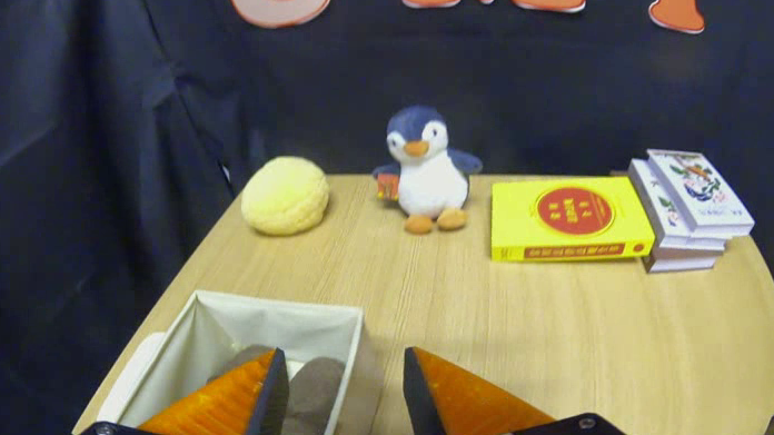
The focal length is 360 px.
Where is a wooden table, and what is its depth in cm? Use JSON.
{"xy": [575, 348], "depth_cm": 36.2}
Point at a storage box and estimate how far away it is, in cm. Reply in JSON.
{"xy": [341, 433], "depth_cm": 22.6}
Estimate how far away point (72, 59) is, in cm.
62.2
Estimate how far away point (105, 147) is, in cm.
78.1
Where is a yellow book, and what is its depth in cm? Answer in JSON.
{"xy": [569, 219], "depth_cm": 48.7}
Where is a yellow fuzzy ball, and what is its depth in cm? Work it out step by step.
Pixel: (285, 196)
Opposite edges: (239, 196), (330, 196)
Size in the image = 330 - 239 = 91 px
Actual size ~ 16.3 cm
Depth = focal length * actual size / size in the image = 360 * 16.3 / 91 = 64.5 cm
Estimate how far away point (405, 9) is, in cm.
60.1
